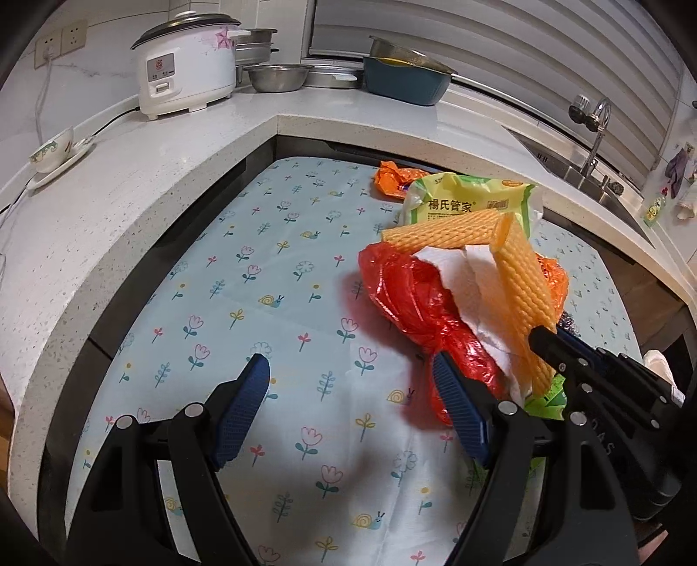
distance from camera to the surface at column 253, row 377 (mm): 98
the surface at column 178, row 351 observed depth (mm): 186
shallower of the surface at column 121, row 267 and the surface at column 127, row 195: surface at column 121, row 267
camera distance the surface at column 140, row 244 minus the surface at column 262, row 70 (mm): -283
